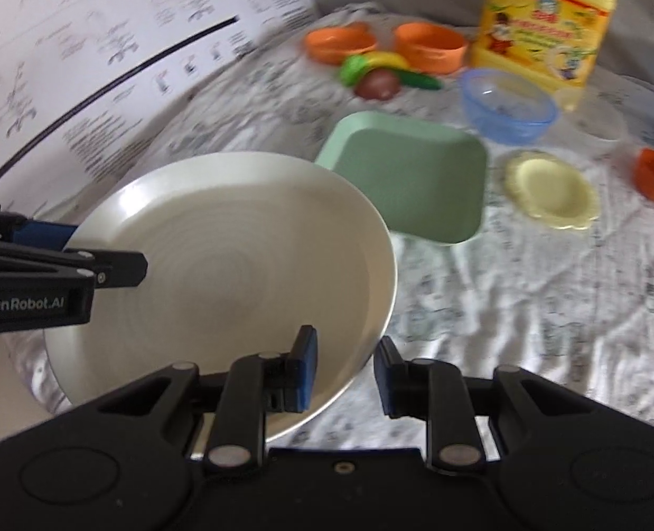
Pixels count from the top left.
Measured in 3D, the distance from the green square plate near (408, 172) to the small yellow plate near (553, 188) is 14.2 cm.
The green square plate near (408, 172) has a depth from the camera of 32.5 cm.
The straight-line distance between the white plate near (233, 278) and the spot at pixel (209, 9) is 47.5 cm.
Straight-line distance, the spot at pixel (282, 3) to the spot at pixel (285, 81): 27.1 cm.
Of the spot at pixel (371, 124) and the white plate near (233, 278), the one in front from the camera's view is the white plate near (233, 278).
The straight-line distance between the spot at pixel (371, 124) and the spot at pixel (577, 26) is 26.9 cm.
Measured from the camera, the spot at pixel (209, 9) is 45.7 cm away.
